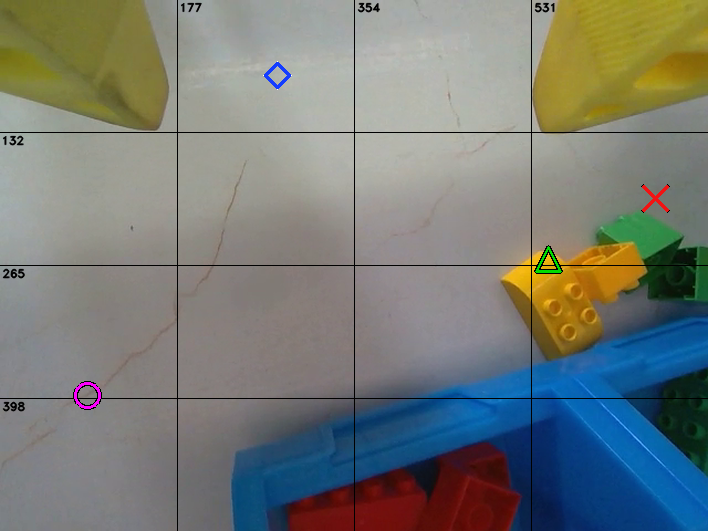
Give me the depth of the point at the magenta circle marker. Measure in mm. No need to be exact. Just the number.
204

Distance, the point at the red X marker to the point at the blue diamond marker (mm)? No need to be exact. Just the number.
246

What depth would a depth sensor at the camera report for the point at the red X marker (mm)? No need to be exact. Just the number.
277

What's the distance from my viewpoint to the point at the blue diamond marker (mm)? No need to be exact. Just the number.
230

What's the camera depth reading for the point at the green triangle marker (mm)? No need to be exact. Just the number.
246

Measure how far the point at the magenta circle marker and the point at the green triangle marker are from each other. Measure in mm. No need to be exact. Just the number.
249

